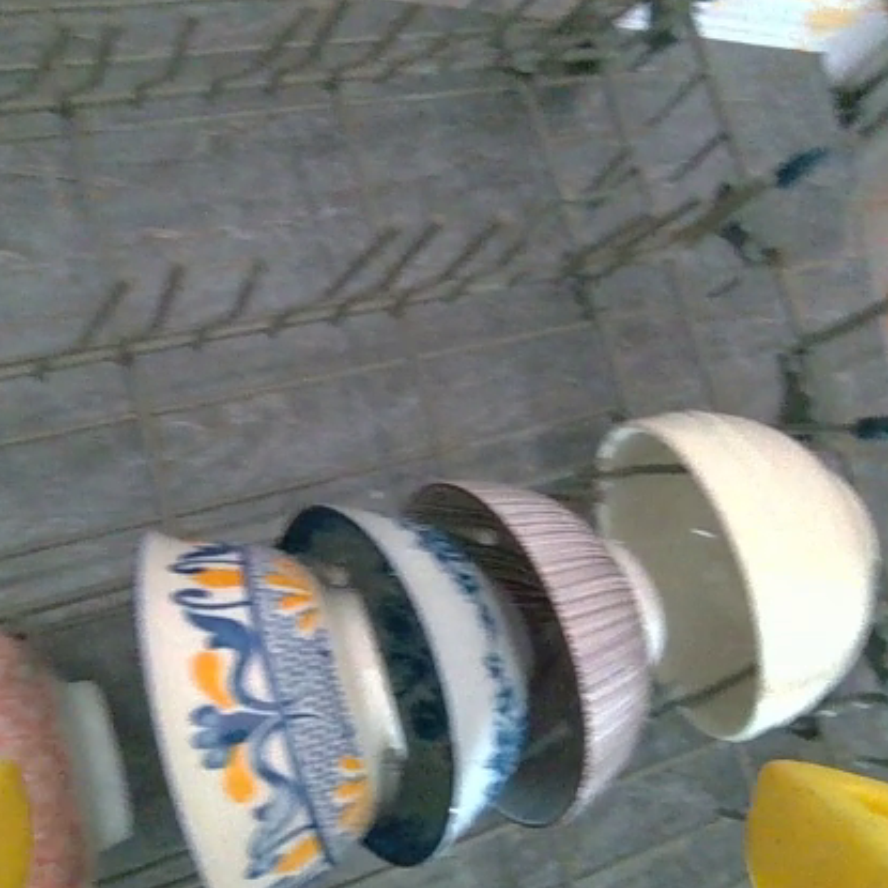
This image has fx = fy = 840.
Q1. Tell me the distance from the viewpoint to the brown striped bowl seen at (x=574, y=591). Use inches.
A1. Approximately 8.9 inches.

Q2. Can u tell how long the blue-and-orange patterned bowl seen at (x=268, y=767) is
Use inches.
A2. Approximately 3.8 inches.

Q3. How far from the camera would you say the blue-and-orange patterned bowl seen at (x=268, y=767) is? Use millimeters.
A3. Approximately 204 millimeters.

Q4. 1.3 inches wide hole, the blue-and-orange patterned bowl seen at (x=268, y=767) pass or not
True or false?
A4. False.

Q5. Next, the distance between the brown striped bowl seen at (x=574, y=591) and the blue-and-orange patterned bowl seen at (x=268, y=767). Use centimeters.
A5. Approximately 9.2 centimeters.

